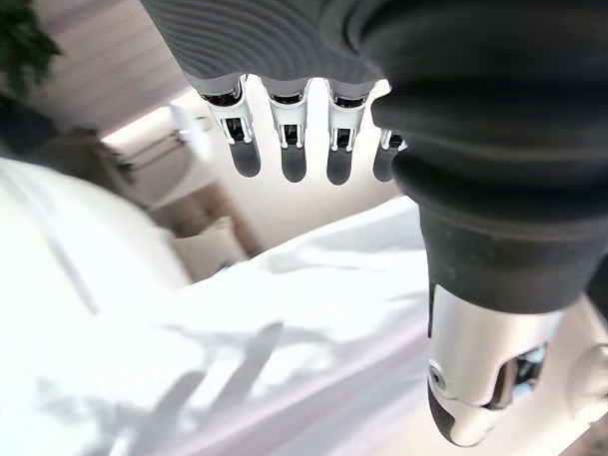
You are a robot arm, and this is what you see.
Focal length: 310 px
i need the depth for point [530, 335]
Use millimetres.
approximately 62 millimetres
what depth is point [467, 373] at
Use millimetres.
approximately 72 millimetres
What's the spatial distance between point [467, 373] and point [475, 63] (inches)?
approximately 2.6 inches
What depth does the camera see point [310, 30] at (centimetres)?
approximately 6.9 centimetres
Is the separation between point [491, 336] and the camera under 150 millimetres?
yep
